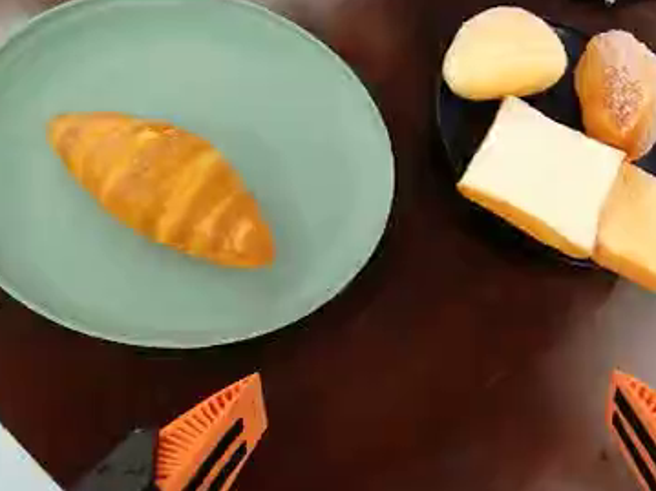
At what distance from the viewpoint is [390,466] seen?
0.845ft

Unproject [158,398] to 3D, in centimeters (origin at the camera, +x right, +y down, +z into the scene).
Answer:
(-9.3, 8.8, 26.5)

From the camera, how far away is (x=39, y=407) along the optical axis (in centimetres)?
26.0

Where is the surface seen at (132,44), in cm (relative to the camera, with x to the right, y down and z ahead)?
(-12.3, -13.0, 33.7)

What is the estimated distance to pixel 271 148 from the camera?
12.62 inches

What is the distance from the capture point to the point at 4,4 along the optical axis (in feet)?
1.157

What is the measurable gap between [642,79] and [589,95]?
0.042 meters

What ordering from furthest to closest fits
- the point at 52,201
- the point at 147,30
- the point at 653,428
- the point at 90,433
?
1. the point at 147,30
2. the point at 52,201
3. the point at 90,433
4. the point at 653,428

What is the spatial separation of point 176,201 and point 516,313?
235 millimetres

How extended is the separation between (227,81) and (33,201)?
0.138 metres

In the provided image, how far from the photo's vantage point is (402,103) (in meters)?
0.366

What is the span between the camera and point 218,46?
34.3cm

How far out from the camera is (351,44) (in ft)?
1.251

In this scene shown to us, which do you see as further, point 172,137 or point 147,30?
point 147,30

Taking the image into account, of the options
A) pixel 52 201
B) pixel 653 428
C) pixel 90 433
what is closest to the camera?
pixel 653 428

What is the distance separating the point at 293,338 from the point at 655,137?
32.6cm

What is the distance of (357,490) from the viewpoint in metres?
0.251

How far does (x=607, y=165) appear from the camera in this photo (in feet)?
1.020

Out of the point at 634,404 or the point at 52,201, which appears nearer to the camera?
the point at 634,404

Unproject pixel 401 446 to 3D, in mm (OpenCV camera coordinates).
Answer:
(45, 128, 263)

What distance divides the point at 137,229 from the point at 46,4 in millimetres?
192

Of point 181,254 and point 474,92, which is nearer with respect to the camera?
point 181,254

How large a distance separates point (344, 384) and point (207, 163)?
0.508 ft
